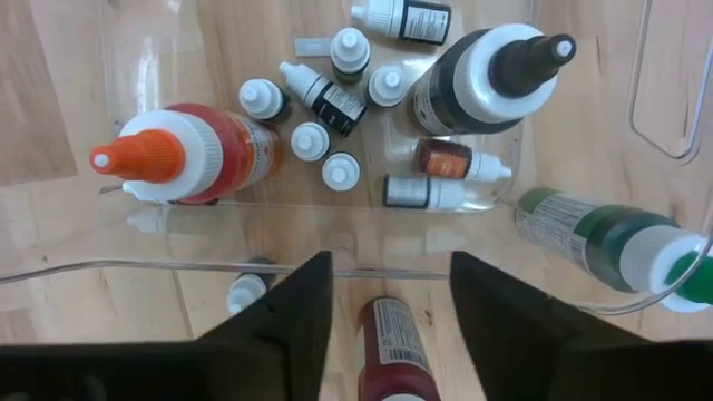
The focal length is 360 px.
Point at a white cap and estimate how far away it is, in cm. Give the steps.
Pixel: (340, 168)
Edge pixels: (340, 153), (340, 191)
Span in pixels = 191 − 153 = 38 px
Physical span ≈ 1.7 cm
Depth = focal length × physical span / span in pixels = 360 × 1.7 / 38 = 16.1 cm
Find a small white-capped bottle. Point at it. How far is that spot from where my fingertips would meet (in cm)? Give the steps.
Where the fingertips would meet: pixel (392, 263), depth ≈ 10.9 cm
Small white-capped bottle: pixel (265, 101), depth ≈ 15.6 cm
Ahead = object depth − fingertip depth = 15.6 − 10.9 = 4.7 cm
Right of the fingertips ≈ -5.0 cm
Down from the fingertips ≈ -6.2 cm
Distance = √(ahead² + right² + down²) = √(4.7² + (-5.0)² + (-6.2)²) = 9.2 cm
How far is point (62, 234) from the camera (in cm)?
21.0
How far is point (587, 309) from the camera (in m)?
0.223
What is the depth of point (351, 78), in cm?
17.9
